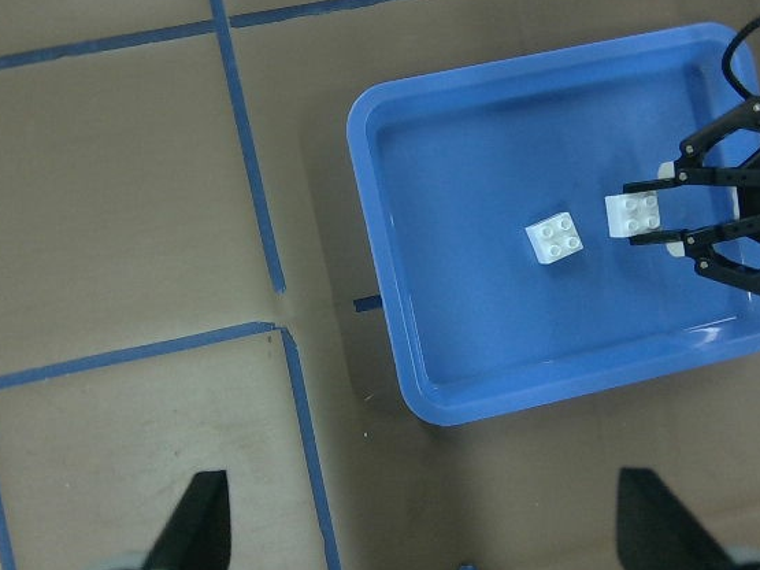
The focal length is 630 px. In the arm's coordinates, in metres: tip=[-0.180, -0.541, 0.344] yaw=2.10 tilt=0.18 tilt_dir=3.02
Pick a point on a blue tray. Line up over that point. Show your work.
Blue tray: at (475, 152)
Spot straight below the gripper: (348, 335)
Offset right in the image ≈ 0.106 m
Offset up in the image ≈ 0.145 m
Image right, in the arm's axes = (cos(yaw), sin(yaw)) = (cos(2.10), sin(2.10)) = (-0.505, 0.863)
Image up, in the arm's axes = (-sin(yaw), cos(yaw)) = (-0.863, -0.505)
Move = offset right × image right + offset up × image up = 0.106 × (-0.505, 0.863) + 0.145 × (-0.863, -0.505) = (-0.179, 0.018) m
Goal = tip + move = (-0.180, -0.541) + (-0.179, 0.018) = (-0.359, -0.523) m
Distance to move = √((-0.179)² + 0.018²) = 0.180 m
Lined up before moving (within 0.02 m)? 0.180 ≥ 0.02, so no
